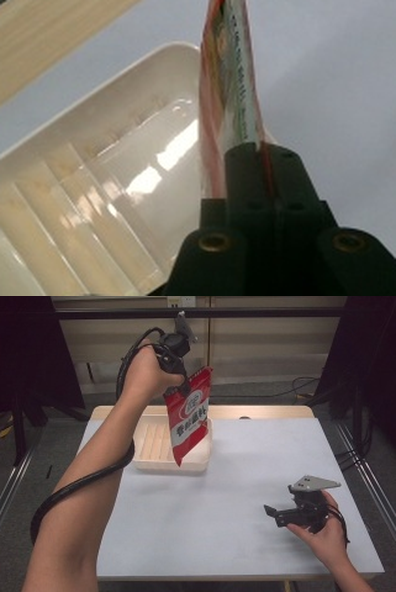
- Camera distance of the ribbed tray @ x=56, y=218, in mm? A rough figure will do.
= 356
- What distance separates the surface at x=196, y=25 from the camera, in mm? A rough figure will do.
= 392
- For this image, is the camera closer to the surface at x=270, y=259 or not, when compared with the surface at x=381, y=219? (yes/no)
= yes
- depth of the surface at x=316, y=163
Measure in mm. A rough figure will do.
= 371
